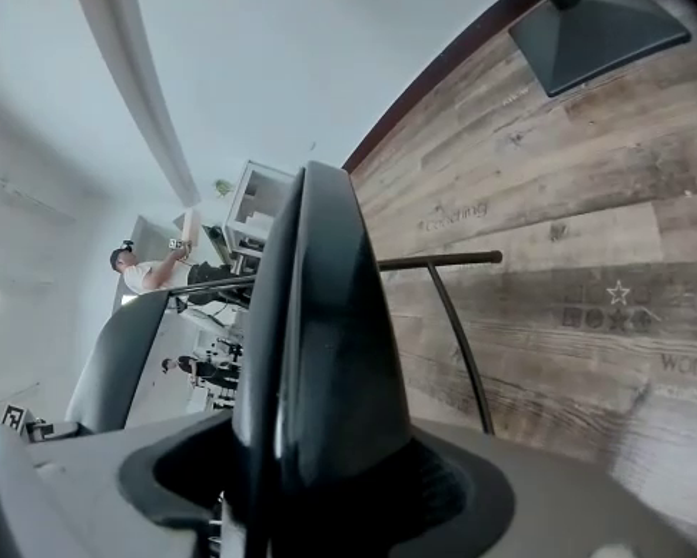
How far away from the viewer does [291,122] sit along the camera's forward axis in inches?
45.41

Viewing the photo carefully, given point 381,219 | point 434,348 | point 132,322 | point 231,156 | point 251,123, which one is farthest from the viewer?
point 231,156

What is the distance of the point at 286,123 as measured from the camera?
1.168 metres

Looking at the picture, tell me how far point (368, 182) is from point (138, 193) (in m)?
2.711

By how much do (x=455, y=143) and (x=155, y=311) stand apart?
38.10 inches

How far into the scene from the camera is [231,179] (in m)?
1.827

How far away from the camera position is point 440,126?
0.735 m

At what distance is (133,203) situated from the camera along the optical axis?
6.471 ft

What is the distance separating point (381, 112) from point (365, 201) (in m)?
0.484

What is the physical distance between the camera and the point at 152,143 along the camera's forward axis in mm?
1122

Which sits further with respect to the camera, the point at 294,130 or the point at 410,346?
the point at 294,130

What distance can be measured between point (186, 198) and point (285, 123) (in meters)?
1.797

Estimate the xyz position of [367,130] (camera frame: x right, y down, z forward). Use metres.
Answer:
(0.131, -0.861, 1.167)

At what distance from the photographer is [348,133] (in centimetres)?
120.9

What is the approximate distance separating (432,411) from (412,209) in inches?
25.52

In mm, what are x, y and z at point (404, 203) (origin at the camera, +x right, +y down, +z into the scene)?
(221, -293, 840)

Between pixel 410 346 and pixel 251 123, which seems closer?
pixel 410 346

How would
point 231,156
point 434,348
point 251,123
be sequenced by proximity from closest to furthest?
point 434,348 → point 251,123 → point 231,156

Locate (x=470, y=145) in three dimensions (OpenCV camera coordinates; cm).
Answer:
(37.5, -40.5, 58.6)

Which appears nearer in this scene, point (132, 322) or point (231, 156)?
point (132, 322)

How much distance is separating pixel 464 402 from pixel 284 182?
188.3 centimetres

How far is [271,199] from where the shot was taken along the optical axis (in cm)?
207.0

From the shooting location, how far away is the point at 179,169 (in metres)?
1.655
